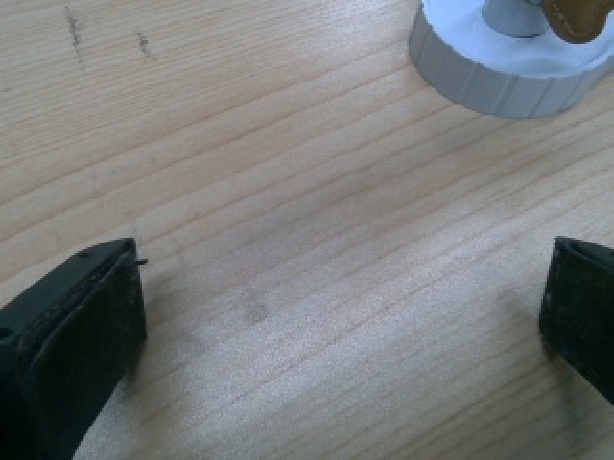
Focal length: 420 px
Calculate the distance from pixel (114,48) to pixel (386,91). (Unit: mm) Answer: about 89 mm
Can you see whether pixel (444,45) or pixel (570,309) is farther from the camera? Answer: pixel (444,45)
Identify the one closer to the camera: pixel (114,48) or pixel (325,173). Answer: pixel (325,173)
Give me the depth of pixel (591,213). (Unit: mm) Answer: about 109 mm
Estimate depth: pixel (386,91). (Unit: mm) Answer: about 127 mm
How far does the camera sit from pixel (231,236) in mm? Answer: about 104 mm
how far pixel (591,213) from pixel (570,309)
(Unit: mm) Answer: about 42 mm
